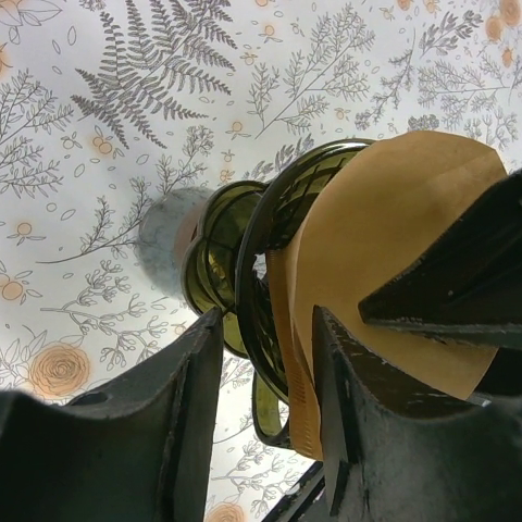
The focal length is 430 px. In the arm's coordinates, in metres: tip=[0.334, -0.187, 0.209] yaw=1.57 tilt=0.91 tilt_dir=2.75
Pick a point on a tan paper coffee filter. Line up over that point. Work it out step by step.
Tan paper coffee filter: at (407, 187)
Going straight down, the gripper lands at: (257, 315)
Gap right in the image ≈ 0.051 m
Gap up in the image ≈ 0.047 m
Image right, in the arm's axes = (cos(yaw), sin(yaw)) = (cos(1.57), sin(1.57)) = (0.001, 1.000)
Image up, in the arm's axes = (-sin(yaw), cos(yaw)) = (-1.000, 0.001)
Move = gap right * image right + gap up * image up = 0.051 * (0.001, 1.000) + 0.047 * (-1.000, 0.001) = (-0.047, 0.051) m
Target = tip + move = (0.334, -0.187) + (-0.047, 0.051) = (0.287, -0.136) m
Distance to move = sqrt((-0.047)^2 + 0.051^2) = 0.069 m
Lined up to begin with (within 0.02 m)? 0.069 >= 0.02, so no
